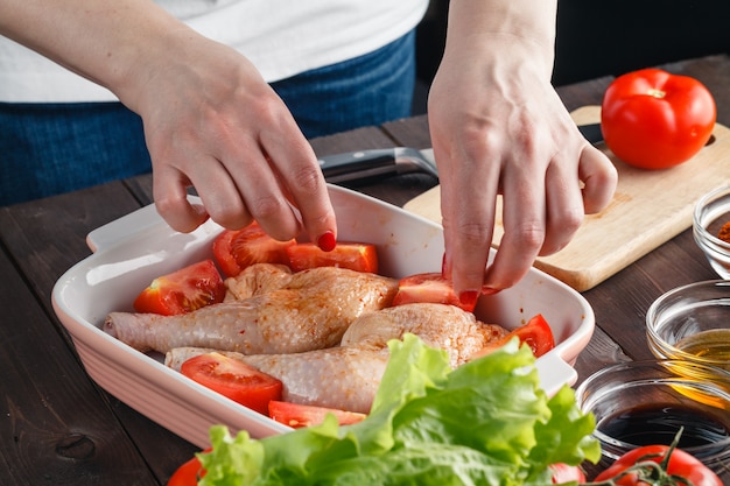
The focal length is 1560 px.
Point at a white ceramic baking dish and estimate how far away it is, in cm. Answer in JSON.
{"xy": [169, 252], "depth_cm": 96.1}
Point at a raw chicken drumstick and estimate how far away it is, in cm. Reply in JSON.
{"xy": [363, 353], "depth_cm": 82.8}
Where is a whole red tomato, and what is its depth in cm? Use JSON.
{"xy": [657, 118], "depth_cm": 108.5}
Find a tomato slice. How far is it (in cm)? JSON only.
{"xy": [233, 380], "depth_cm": 82.5}
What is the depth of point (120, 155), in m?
1.235
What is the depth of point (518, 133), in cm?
83.8
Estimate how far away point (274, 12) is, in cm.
119.9
